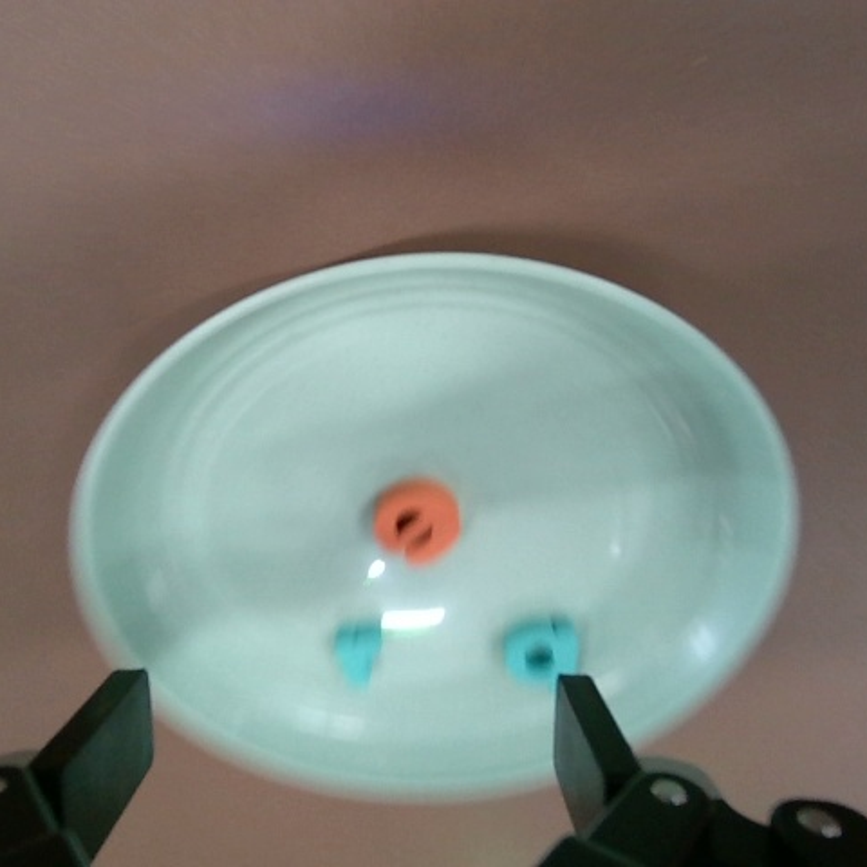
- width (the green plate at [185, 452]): 0.19 metres
